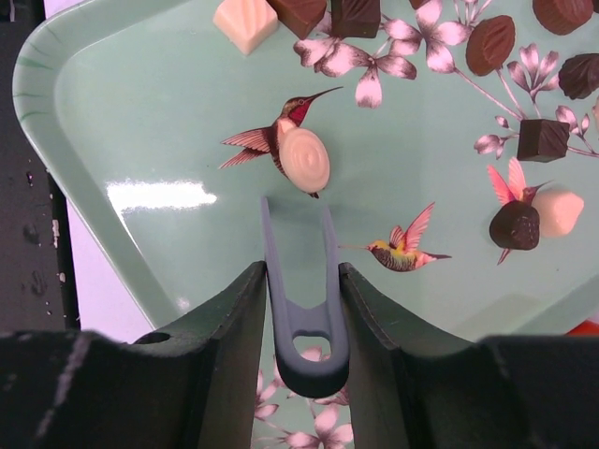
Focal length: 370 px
The side offset from the fingertips to the tray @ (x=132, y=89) works out to 0.091 m to the left.
In the gripper's forward direction, the gap from the tips to the chocolate @ (x=578, y=72) measures 0.147 m.
Relative to the gripper, the chocolate @ (x=578, y=72) is on the right.
